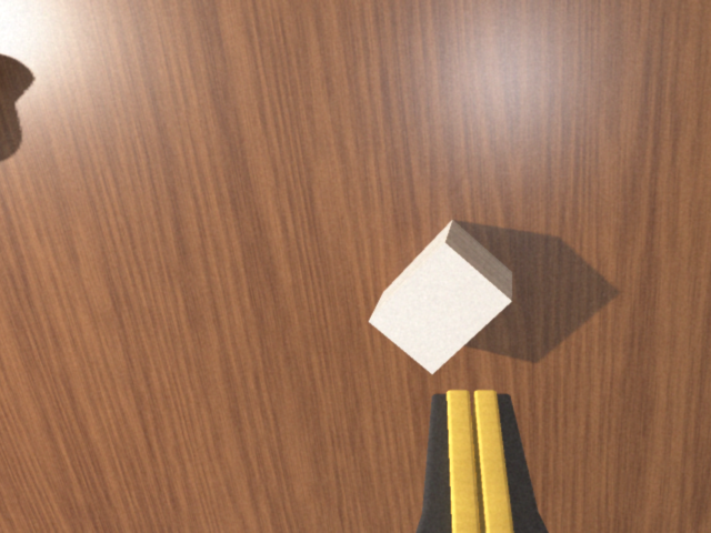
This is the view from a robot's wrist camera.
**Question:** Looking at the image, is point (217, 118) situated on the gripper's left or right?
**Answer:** left

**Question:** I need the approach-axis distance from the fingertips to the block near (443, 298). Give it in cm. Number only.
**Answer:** 5

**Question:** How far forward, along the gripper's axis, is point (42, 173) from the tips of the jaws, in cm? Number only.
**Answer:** 9

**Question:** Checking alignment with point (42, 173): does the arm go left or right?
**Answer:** left

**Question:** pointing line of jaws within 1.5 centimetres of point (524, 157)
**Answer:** no

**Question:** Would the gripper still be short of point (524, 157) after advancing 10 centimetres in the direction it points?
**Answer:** no

